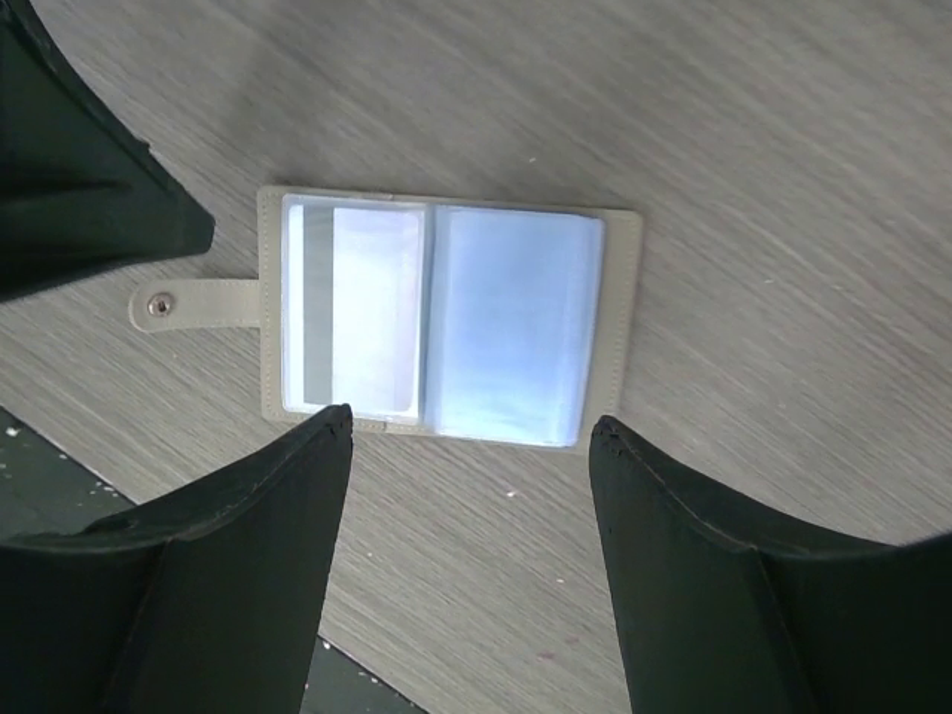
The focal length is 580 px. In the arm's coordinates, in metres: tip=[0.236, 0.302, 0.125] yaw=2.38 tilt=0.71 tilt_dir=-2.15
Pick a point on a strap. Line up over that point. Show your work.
Strap: pixel (164, 305)
Going straight down, the gripper lands at: (506, 360)
Gap right in the image ≈ -0.138 m
Gap up in the image ≈ 0.022 m
Image right, in the arm's axes = (cos(yaw), sin(yaw)) = (cos(2.38), sin(2.38)) = (-0.724, 0.690)
Image up, in the arm's axes = (-sin(yaw), cos(yaw)) = (-0.690, -0.724)
Move = gap right × image right + gap up × image up = -0.138 × (-0.724, 0.690) + 0.022 × (-0.690, -0.724) = (0.085, -0.111) m
Target = tip + move = (0.236, 0.302) + (0.085, -0.111) = (0.321, 0.191) m
Distance to move = √(0.085² + (-0.111)²) = 0.140 m
Lined up to begin with (within 0.02 m)? 0.140 ≥ 0.02, so no
